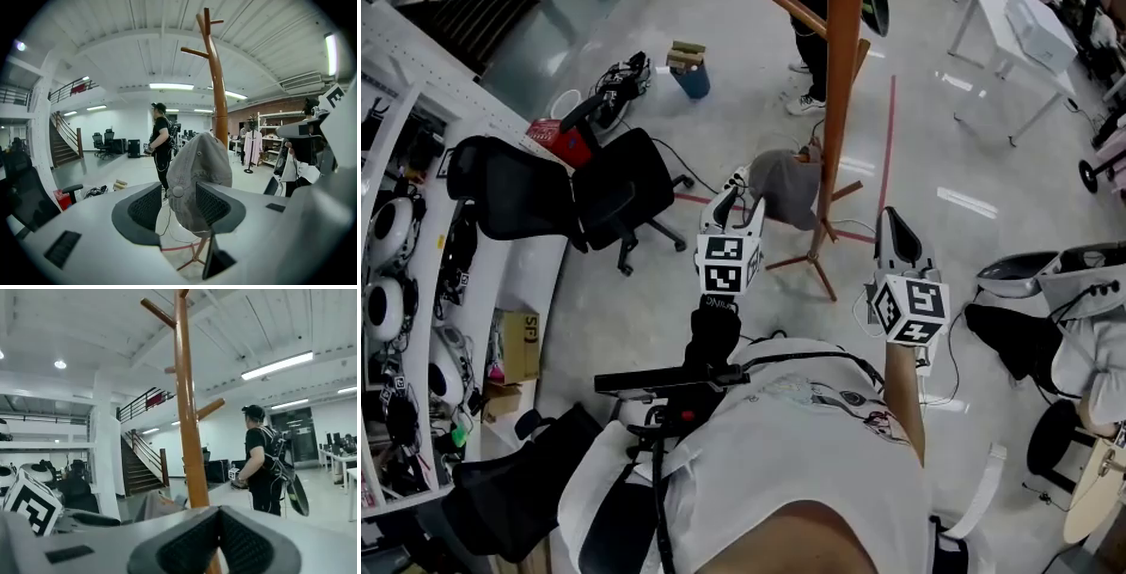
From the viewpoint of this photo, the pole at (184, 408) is 0.23 m away.
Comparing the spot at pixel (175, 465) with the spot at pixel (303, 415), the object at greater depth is the spot at pixel (175, 465).
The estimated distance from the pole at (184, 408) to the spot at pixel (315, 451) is 5.17 m.
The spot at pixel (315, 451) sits 3.12 m from the camera.
